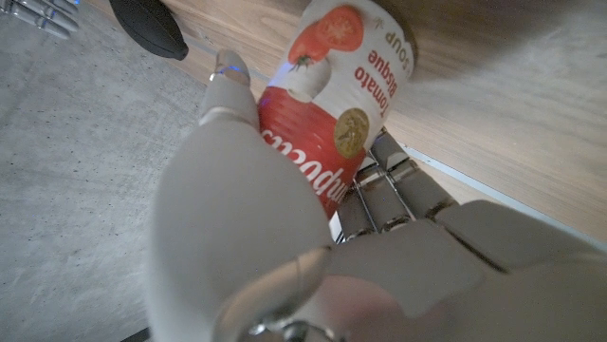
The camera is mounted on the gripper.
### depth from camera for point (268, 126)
About 0.085m.

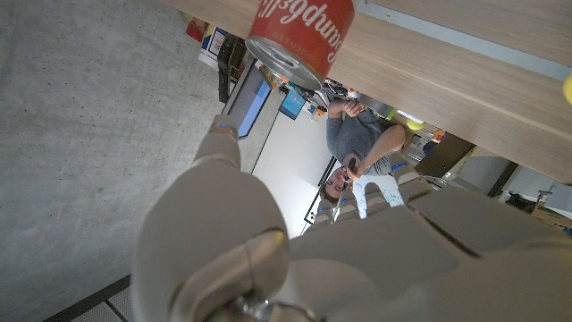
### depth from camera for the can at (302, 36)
About 0.123m.

